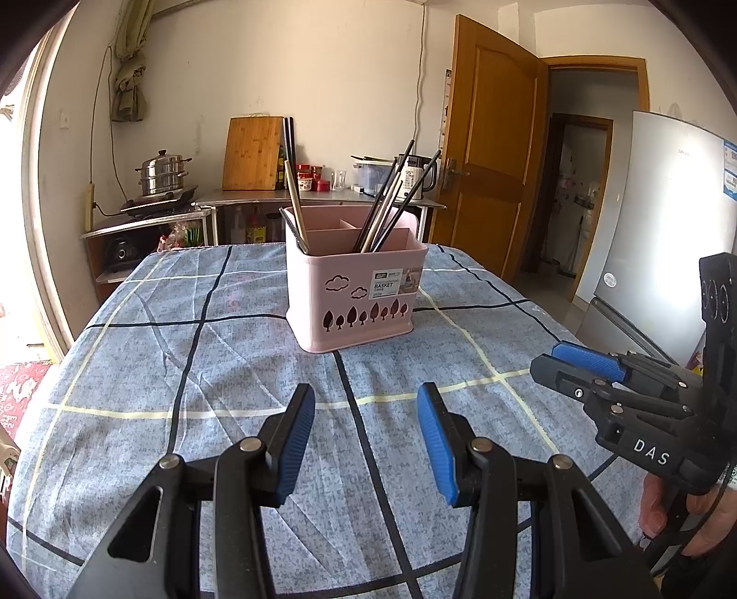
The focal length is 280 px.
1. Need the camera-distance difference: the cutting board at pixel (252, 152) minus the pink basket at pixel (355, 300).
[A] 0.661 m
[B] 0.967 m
[B] 0.967 m
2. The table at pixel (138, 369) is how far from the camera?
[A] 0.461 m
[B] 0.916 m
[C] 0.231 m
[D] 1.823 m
[C] 0.231 m
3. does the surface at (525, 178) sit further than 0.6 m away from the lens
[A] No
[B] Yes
[B] Yes
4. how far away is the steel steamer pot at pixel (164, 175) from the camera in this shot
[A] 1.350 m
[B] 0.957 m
[B] 0.957 m
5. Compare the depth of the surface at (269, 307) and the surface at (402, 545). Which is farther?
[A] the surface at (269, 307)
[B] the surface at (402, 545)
[A] the surface at (269, 307)
